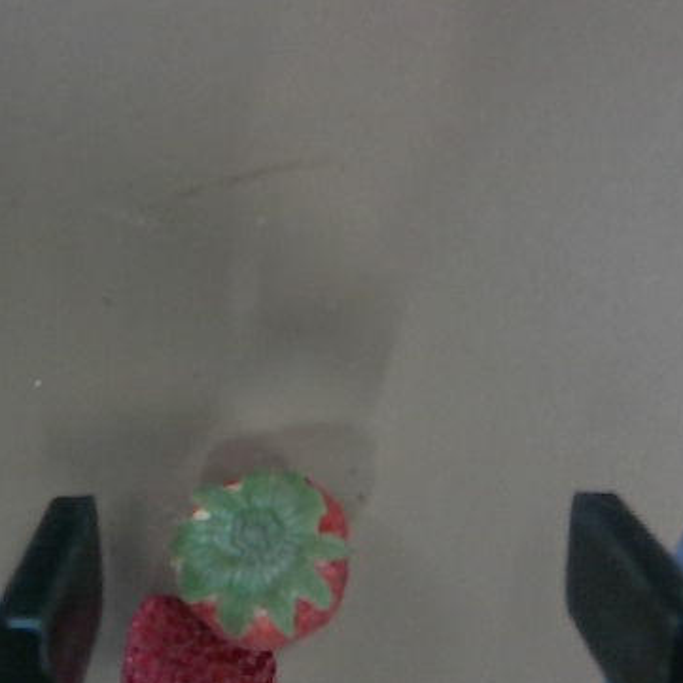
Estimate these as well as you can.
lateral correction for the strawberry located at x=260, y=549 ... left: 13mm
